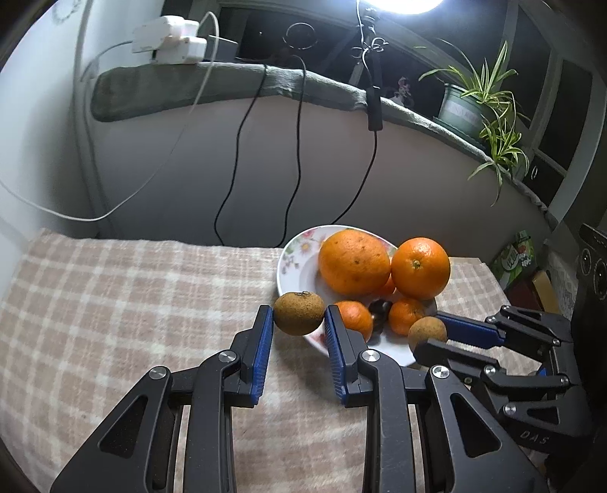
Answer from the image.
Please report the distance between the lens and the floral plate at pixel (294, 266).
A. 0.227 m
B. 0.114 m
A
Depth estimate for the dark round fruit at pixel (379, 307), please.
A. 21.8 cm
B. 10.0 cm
A
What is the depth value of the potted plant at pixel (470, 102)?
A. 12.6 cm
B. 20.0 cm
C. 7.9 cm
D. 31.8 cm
D
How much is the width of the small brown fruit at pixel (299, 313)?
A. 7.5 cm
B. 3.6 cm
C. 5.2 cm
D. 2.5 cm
D
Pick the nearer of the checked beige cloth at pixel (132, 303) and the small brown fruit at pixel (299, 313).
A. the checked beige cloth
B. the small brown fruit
B
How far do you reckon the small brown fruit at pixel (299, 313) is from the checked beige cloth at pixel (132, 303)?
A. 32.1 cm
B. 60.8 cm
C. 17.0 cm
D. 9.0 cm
C
